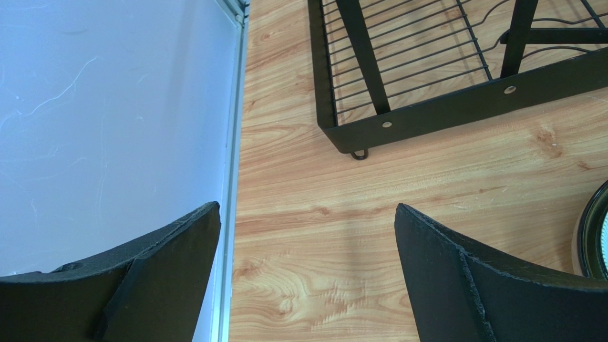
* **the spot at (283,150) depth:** 38 cm.
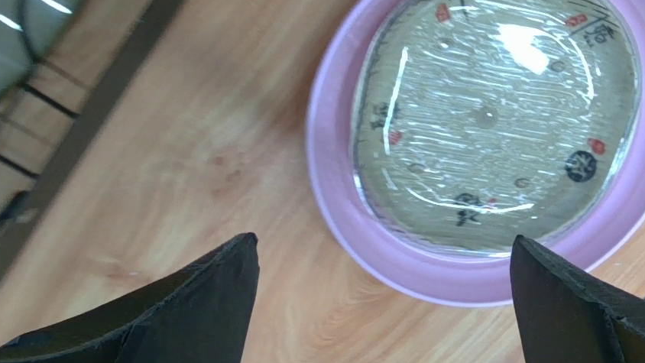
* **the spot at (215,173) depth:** 28 cm.
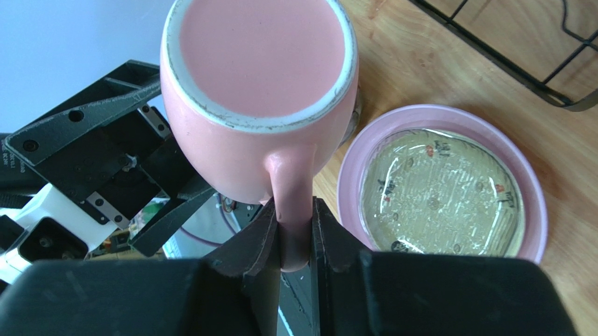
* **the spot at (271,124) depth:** 9 cm.
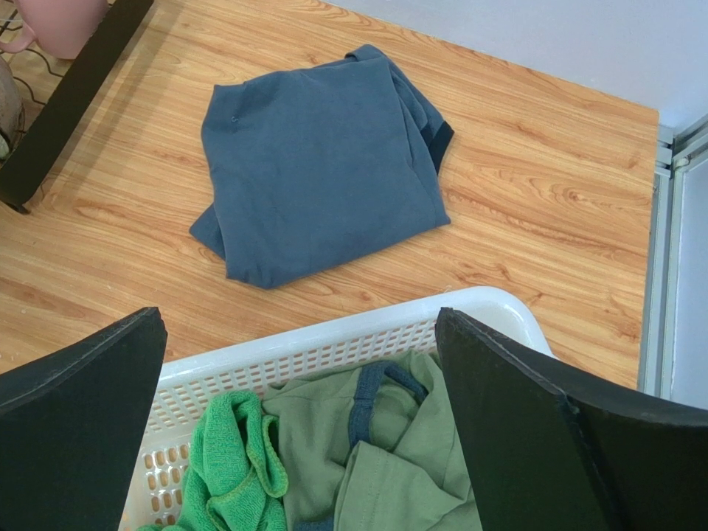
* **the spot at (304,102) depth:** 46 cm.
